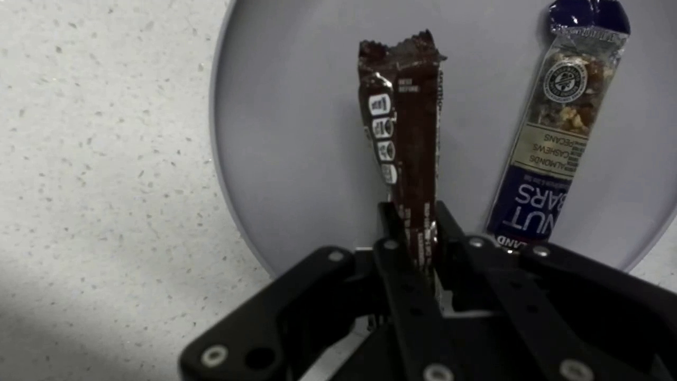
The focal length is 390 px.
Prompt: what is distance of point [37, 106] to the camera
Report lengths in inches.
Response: 7.8

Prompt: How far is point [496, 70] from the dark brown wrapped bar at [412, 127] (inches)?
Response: 4.5

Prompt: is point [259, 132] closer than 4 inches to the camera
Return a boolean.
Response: False

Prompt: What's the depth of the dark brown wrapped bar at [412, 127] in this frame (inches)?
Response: 4.8

